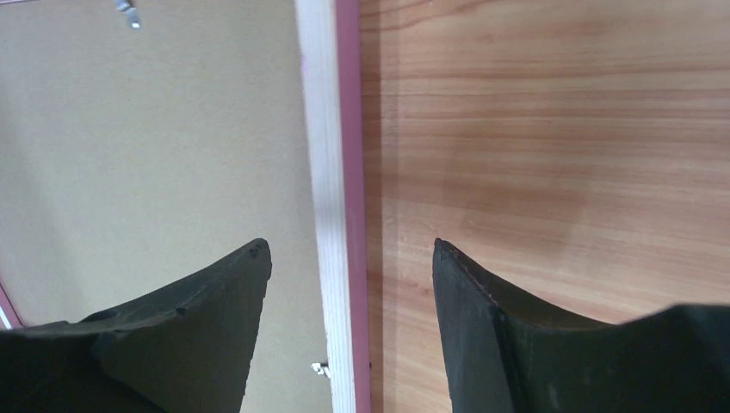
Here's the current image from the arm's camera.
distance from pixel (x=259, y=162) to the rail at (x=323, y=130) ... 2 inches
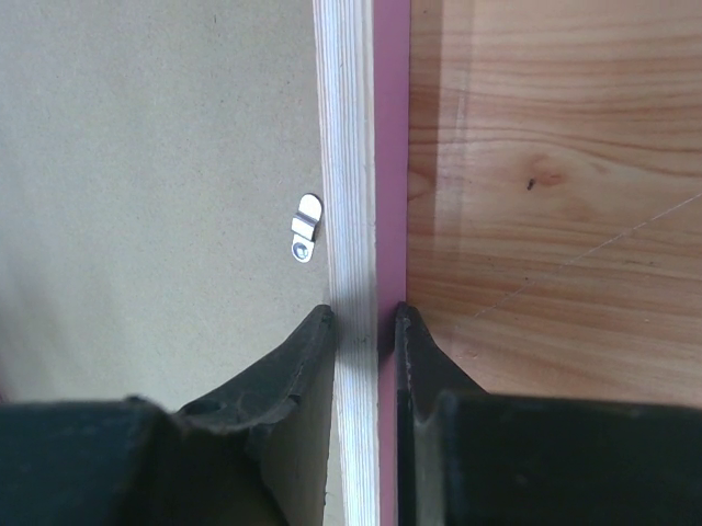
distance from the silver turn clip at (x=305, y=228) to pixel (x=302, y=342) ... 2 inches
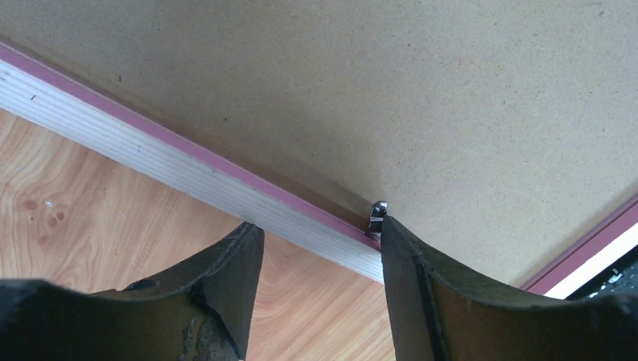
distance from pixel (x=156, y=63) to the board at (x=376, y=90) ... 3 inches
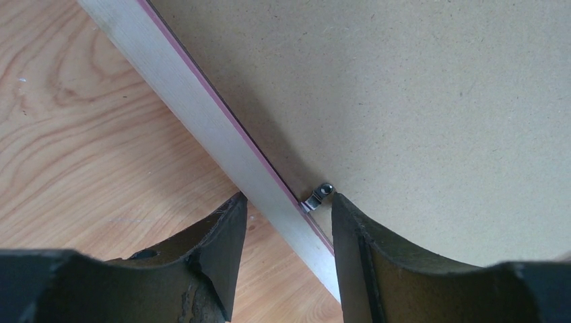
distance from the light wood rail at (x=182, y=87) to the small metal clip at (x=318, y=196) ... 3 inches
